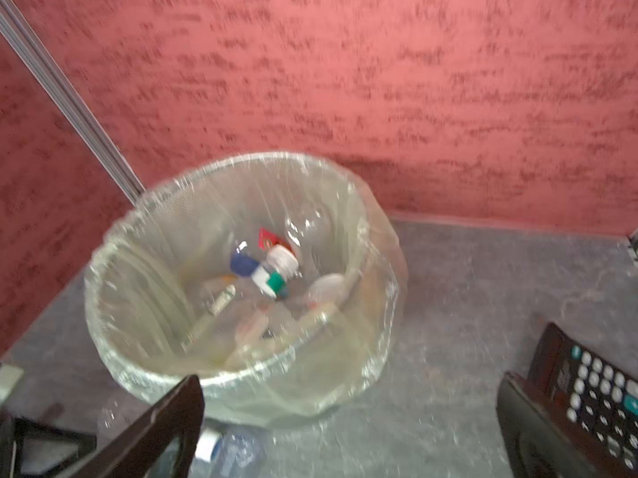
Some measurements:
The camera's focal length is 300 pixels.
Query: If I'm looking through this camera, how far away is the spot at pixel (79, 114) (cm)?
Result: Roughly 71.0 cm from the viewpoint.
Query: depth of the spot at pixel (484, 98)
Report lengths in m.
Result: Roughly 0.448 m.
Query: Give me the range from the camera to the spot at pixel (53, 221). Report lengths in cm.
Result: Depth: 71.4 cm.
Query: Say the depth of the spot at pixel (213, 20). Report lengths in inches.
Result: Close to 19.0 in.
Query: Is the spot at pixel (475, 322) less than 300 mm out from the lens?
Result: No
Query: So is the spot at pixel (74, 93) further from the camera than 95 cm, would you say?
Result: No
